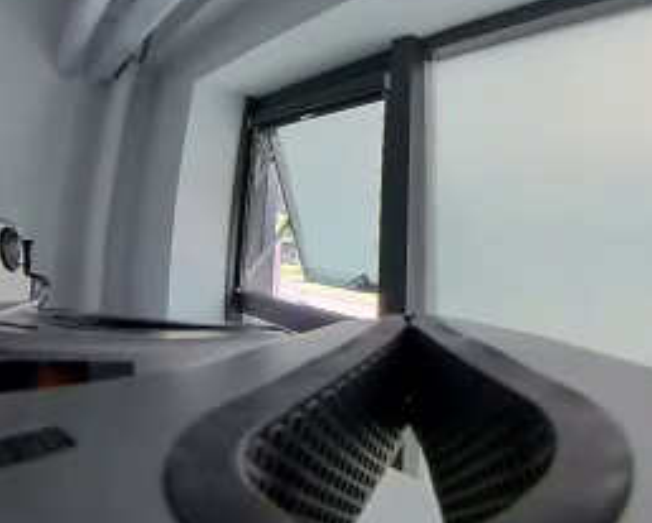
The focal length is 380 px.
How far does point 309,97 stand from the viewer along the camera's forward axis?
4.255 ft

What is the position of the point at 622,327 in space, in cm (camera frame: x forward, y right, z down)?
(68.6, 59.8, 18.1)

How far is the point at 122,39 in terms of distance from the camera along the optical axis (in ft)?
4.725

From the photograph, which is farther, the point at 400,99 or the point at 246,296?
the point at 246,296

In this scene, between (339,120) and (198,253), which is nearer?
(339,120)

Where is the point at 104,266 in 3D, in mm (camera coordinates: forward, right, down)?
(2117, -1212, 84)

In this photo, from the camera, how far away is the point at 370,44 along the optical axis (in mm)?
996

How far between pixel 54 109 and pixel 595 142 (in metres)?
2.588

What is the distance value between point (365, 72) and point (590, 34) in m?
0.680

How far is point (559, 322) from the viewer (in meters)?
0.790

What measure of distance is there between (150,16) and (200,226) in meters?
0.839

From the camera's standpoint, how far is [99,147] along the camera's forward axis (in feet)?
6.185

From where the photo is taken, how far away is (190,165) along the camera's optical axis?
1.518 meters

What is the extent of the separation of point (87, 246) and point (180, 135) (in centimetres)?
86.8

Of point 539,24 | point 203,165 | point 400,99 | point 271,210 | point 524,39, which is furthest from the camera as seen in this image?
point 271,210

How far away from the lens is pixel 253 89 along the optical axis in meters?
1.490

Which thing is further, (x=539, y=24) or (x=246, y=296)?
(x=246, y=296)

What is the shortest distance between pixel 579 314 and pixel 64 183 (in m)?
2.498

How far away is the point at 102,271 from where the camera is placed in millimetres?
1971

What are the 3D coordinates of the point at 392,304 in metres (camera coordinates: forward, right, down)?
(1.021, 0.170, 0.115)

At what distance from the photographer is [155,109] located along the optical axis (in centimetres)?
184.1

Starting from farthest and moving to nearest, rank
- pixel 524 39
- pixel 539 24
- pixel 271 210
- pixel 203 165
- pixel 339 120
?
pixel 271 210 > pixel 203 165 > pixel 339 120 > pixel 524 39 > pixel 539 24

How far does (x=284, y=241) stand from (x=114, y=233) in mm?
1018
